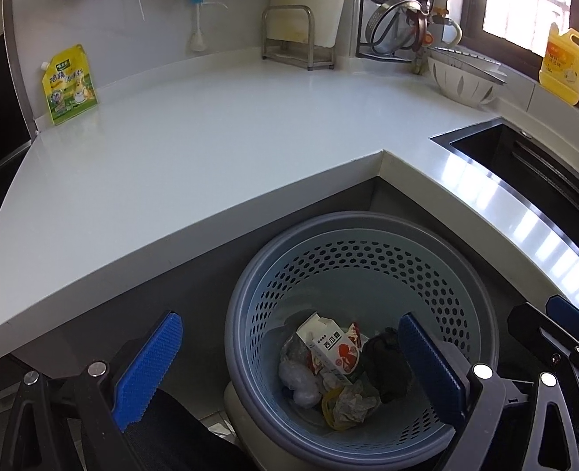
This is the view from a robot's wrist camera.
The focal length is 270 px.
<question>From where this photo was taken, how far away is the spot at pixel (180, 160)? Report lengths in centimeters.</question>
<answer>26.0</answer>
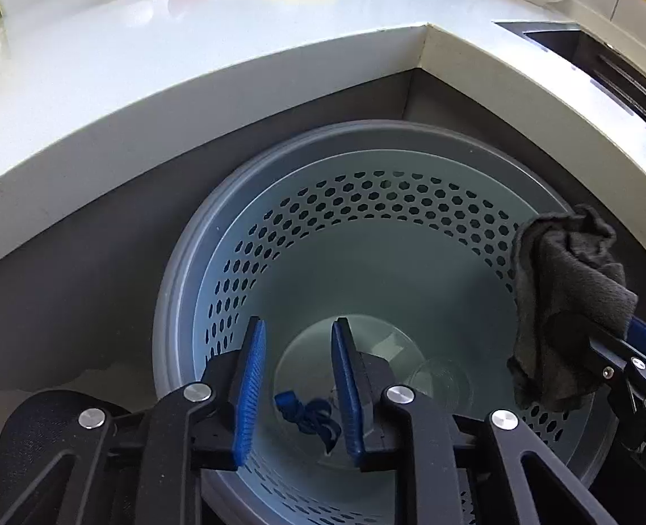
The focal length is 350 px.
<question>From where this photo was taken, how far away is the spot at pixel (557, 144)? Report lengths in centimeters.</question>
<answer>17.2</answer>
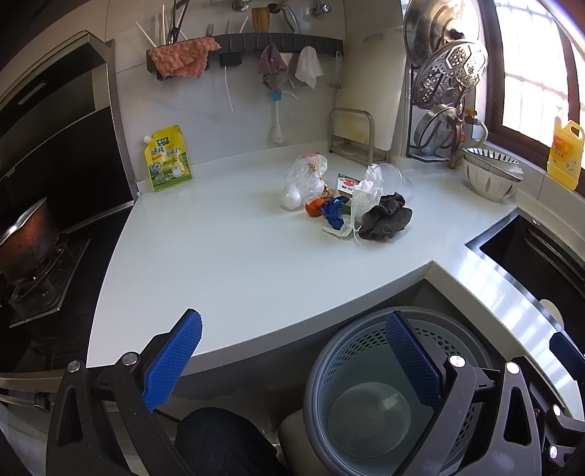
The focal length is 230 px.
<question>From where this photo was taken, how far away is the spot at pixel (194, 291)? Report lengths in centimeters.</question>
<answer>26.4</answer>
